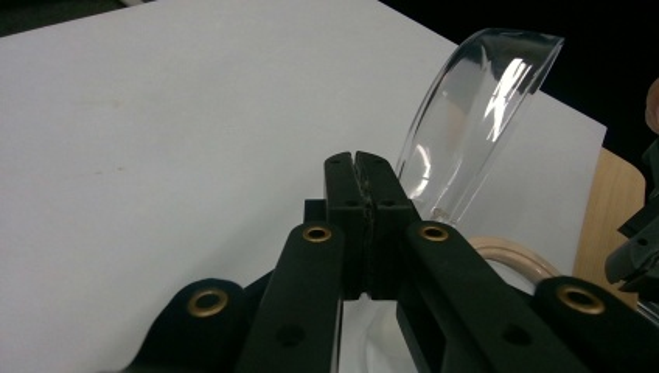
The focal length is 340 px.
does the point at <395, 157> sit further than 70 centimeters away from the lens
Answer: No.
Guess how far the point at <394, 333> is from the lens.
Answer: About 22.1 centimeters.
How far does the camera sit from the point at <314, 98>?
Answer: About 34.8 centimeters.
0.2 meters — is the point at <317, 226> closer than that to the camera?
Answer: Yes.
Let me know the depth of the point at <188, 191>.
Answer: About 24.5 centimeters.
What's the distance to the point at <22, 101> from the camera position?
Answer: About 25.6 centimeters.
